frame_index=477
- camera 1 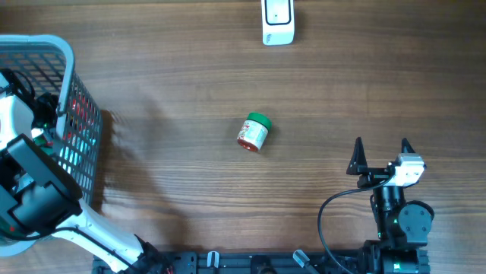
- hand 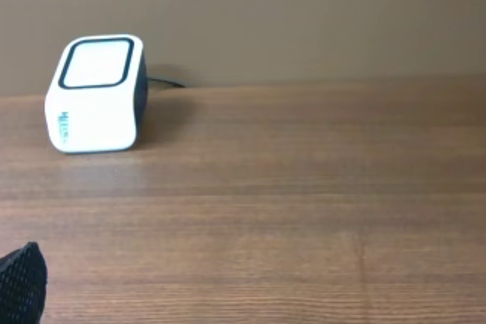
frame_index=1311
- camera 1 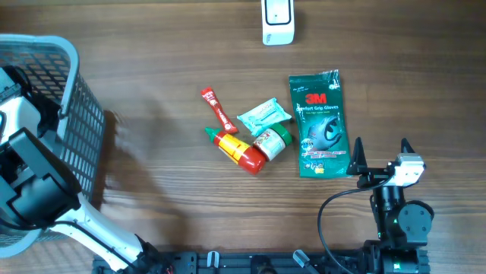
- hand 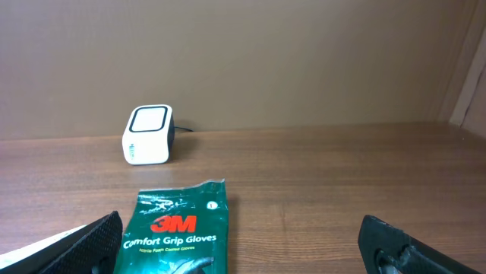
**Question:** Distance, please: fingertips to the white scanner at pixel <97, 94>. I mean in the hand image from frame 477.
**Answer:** Approx. 42.7cm

